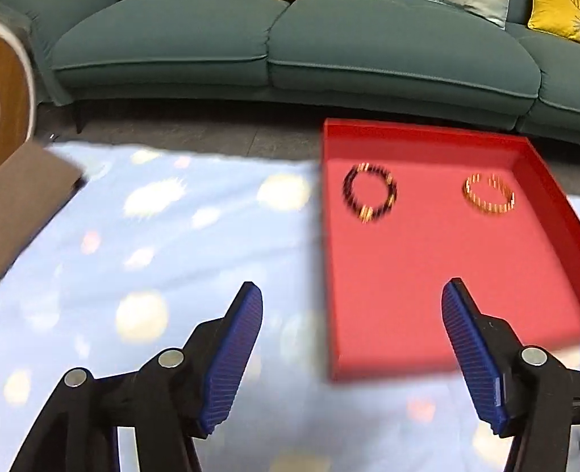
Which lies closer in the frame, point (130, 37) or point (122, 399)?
point (122, 399)

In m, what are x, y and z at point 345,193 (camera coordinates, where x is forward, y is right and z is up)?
(0.330, 0.052, 0.040)

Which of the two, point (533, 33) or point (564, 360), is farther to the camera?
point (533, 33)

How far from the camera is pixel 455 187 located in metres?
0.340

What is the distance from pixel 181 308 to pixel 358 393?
5.63 inches

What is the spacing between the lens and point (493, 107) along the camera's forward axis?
0.738 meters

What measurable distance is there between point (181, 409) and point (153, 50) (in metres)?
0.909

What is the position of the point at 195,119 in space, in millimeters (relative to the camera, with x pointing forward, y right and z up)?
(1110, -327, 379)

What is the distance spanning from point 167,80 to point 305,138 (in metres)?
0.447

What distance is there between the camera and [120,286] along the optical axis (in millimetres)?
269

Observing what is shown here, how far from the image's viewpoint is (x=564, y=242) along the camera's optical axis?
26.5cm

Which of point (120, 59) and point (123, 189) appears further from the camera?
point (120, 59)

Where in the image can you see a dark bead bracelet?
[370, 192]

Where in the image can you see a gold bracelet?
(488, 194)

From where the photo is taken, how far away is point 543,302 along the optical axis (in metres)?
0.248

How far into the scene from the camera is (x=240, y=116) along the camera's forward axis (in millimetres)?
1117

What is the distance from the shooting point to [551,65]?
67.3cm

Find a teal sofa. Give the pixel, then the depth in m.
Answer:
[295, 46], 0.725 m

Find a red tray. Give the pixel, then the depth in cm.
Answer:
(568,216), 26.0 cm

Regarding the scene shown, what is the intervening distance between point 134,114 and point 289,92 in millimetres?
655

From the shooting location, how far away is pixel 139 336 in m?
0.244
